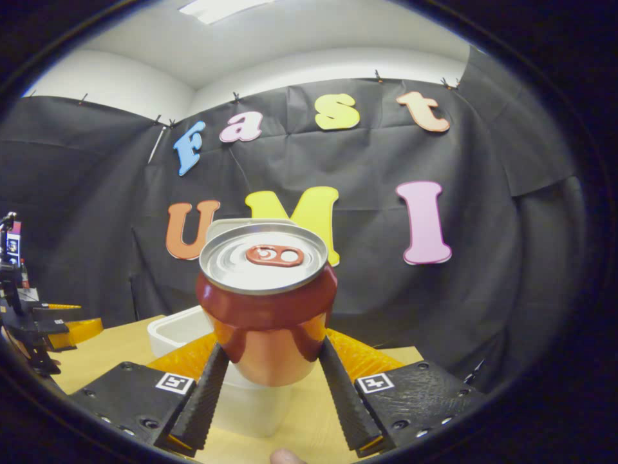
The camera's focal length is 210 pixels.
Q1. How far off is the red pop can at pixel 267,303 from whoever took this picture? Use centimetres. Just the number.
A1. 7.0

Q2. Nearer to camera: the spot at 228,316, or the spot at 418,332?
A2. spot at 228,316

Q3. which is nearer, the spot at 210,267 or the spot at 372,327
A3. spot at 210,267

Q4. Does the spot at 165,145 sit beyond the 80 cm mark from the camera?
A4. Yes.

Q5. What's the length of the vector from the spot at 131,266 to the red pop can at pixel 267,303? Use centimetres. Just the number.
A5. 124.1

Q6. How far back from the lens is the spot at 131,266? Use centimetres. Just the number.
A6. 81.7

